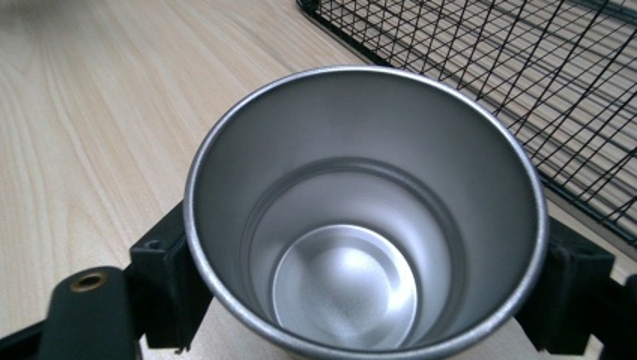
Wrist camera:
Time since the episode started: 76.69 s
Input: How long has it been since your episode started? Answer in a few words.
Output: 76.69 seconds
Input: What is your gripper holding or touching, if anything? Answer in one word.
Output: Cup
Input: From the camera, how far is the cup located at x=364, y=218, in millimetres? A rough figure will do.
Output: 118 millimetres.
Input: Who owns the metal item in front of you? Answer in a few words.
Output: Can't tell from the photo.
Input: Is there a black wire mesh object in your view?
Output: Yes, there is a black wire mesh object at the upper right.
